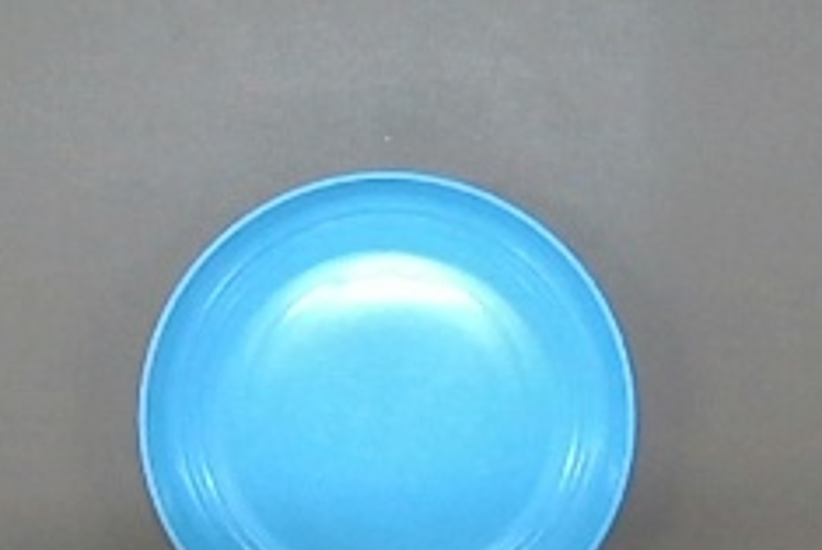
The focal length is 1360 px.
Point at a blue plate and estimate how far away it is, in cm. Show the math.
Location: (383, 390)
Endpoints: (170, 527), (608, 308)
Span in pixels = sqrt((608 - 170)^2 + (527 - 308)^2) = 490 px
True span ≈ 19.7 cm
Distance = focal length * true span / span in pixels = 1360 * 19.7 / 490 = 54.7 cm
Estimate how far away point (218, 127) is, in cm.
55.3
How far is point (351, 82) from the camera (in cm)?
55.1
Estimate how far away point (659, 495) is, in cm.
56.8
